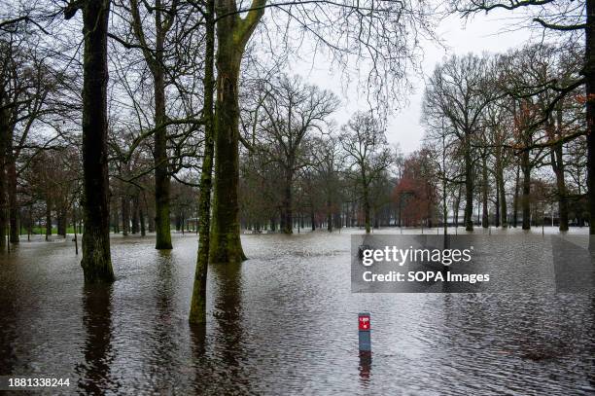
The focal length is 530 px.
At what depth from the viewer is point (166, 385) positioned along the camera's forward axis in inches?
235

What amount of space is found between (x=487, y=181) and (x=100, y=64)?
46.3 m

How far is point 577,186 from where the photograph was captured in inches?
1930

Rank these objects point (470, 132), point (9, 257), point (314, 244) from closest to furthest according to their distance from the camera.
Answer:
point (9, 257), point (314, 244), point (470, 132)

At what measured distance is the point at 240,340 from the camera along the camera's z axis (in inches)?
317

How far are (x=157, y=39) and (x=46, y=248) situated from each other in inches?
740

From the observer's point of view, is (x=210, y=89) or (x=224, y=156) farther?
(x=224, y=156)

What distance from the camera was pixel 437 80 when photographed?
46125 millimetres

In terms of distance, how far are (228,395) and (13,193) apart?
34999 millimetres

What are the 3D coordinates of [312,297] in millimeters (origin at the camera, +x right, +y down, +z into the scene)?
(341, 2243, 12102)

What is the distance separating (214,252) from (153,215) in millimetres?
57366

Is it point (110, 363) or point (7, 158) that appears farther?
point (7, 158)

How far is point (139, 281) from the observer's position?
14969 mm

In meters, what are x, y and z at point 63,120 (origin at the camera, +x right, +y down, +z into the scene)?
(-10.28, -3.42, 23.52)

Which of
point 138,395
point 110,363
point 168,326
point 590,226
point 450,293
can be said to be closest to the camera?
point 138,395

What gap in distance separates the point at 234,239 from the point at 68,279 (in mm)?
6185

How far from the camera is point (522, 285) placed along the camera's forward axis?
13289mm

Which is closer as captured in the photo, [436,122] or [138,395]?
[138,395]

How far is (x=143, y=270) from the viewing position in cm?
1806

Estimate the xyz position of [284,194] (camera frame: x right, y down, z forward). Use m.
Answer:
(-1.37, -0.41, 55.72)

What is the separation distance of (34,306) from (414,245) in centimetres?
1741

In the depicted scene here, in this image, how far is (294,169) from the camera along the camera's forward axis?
52.1 m

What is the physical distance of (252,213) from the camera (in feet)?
184
